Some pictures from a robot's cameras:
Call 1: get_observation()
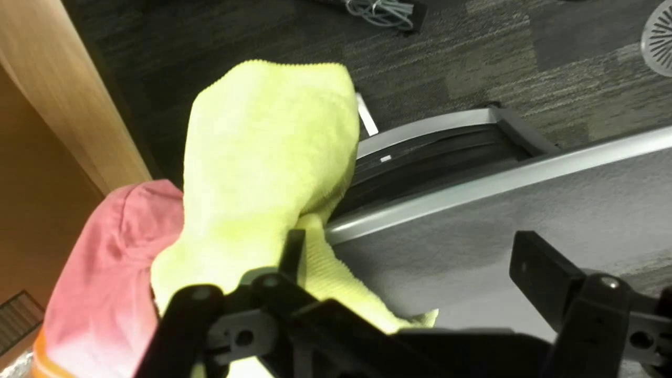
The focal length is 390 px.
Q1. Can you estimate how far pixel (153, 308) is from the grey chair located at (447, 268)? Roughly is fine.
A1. Somewhere around 6 inches.

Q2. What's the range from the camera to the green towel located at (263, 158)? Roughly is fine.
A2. I'd estimate 7 inches.

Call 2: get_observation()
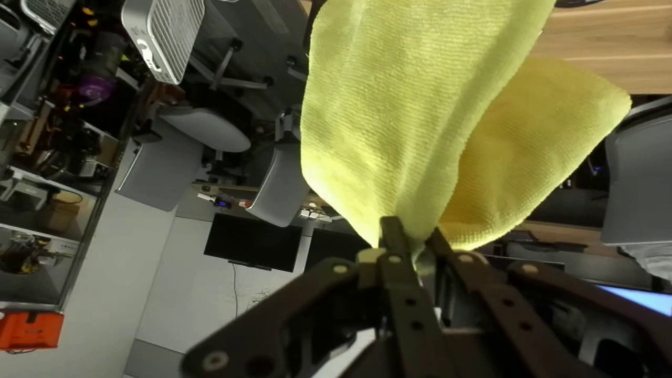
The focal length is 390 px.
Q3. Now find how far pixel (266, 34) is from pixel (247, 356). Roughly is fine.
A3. Close to 103 inches.

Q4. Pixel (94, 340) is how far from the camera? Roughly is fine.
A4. It's roughly 142 inches from the lens.

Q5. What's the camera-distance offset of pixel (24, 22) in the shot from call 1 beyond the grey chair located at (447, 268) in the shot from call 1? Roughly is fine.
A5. I'd say 12 inches.

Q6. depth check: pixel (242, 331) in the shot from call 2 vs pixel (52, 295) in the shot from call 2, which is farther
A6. Pixel (52, 295) in the shot from call 2 is the farther one.

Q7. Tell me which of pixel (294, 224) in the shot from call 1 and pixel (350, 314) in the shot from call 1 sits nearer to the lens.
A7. Going with pixel (350, 314) in the shot from call 1.

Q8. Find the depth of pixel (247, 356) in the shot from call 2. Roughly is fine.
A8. That's 3 inches.

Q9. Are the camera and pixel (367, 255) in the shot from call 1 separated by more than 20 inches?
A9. no

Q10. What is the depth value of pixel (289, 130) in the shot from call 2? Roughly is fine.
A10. Close to 90 inches.

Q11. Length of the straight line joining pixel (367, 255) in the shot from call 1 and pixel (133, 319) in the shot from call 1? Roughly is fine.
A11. Close to 5 inches.

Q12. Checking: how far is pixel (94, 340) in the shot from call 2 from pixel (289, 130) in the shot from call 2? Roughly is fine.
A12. Roughly 117 inches.

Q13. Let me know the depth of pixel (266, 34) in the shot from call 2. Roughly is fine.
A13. The depth is 97 inches.

